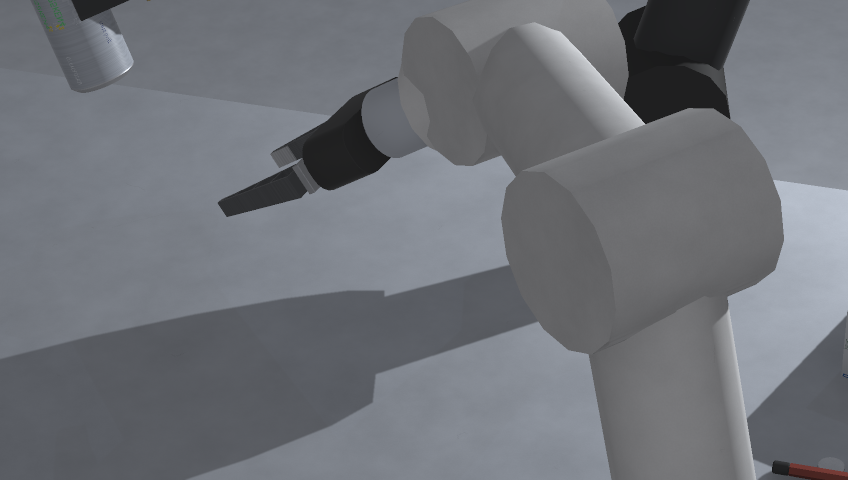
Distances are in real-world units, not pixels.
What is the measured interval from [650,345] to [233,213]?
1.668ft

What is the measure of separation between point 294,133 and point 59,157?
20.9cm

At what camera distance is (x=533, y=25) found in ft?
4.576

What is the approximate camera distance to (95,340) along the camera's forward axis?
169.0 cm

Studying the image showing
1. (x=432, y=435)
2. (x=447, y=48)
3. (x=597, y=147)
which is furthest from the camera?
(x=432, y=435)

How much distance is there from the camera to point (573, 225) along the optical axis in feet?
3.663

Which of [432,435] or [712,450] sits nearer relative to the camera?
[712,450]

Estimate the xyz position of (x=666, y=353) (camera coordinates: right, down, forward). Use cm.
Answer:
(12.8, 6.0, 115.0)

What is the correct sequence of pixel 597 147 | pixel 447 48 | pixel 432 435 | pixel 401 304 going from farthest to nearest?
pixel 401 304, pixel 432 435, pixel 447 48, pixel 597 147

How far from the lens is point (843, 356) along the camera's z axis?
1611 millimetres

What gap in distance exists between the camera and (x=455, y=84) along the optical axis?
4.600 ft

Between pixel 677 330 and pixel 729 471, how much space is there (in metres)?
0.091

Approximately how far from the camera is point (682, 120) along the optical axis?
1163 millimetres

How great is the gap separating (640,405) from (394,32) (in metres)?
2.713

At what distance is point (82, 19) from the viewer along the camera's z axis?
1.636m

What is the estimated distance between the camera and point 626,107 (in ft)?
4.117

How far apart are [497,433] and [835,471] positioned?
0.243 m

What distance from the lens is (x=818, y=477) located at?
151.9cm

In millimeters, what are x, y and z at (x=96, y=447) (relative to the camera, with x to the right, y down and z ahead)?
(-238, 151, 1580)

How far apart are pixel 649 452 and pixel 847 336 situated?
1.539 ft

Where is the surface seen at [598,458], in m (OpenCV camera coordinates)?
(0.125, 0.156, 1.552)

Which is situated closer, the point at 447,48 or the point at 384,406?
the point at 447,48

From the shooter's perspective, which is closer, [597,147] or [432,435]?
[597,147]
